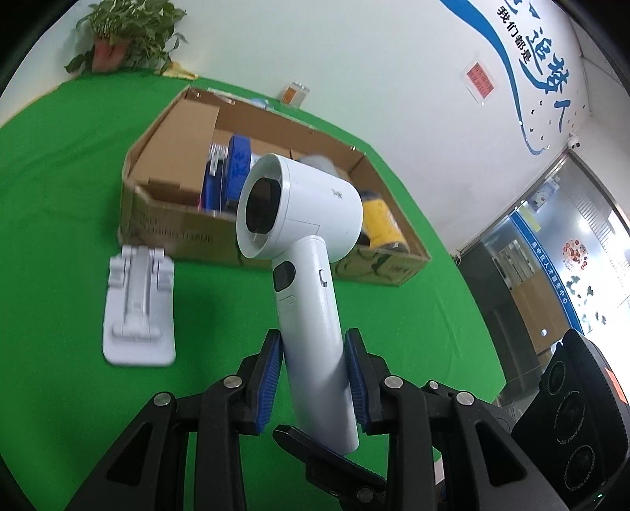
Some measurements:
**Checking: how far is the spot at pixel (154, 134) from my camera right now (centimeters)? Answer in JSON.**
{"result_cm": 21.4}

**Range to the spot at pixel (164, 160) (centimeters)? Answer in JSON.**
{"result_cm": 20.2}

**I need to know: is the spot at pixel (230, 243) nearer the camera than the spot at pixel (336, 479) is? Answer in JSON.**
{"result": false}

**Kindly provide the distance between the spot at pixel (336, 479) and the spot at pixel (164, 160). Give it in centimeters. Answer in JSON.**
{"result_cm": 29.8}

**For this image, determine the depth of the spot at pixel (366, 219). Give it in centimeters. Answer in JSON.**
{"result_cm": 33.0}

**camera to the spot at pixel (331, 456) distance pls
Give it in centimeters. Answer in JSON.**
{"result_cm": 8.4}

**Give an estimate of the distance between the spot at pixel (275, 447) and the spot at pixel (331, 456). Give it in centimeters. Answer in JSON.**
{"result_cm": 12.8}

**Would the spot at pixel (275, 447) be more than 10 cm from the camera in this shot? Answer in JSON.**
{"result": true}

